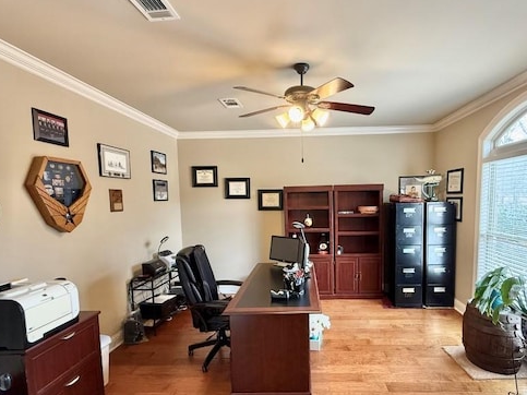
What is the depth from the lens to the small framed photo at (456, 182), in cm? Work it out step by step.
Opposite edges: (454, 168), (454, 194)
True size parallel to the image plane: about 34.3 cm
Apparent size = 194 - 168 = 26 px
Focal length: about 300 px
Distance from the camera = focal length * true size / apparent size = 300 * 34.3 / 26 = 395.8 cm
